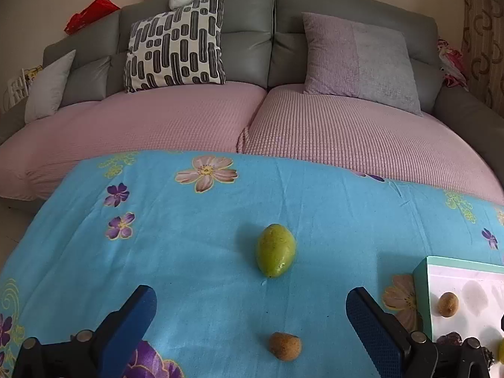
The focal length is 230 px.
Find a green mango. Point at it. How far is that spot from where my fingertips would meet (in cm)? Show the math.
Where the fingertips would meet: at (249, 279), depth ≈ 13.1 cm
Green mango: at (275, 249), depth ≈ 19.9 cm
Forward = object depth − fingertip depth = 19.9 − 13.1 = 6.8 cm
Right of the fingertips ≈ 2.3 cm
Down from the fingertips ≈ -0.9 cm
Distance = √(forward² + right² + down²) = √(6.8² + 2.3² + (-0.9)²) = 7.2 cm
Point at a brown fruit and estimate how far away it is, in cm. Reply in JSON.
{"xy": [283, 345], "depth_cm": 14.8}
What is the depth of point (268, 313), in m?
0.185
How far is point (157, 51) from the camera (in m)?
0.564
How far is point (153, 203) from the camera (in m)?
0.270
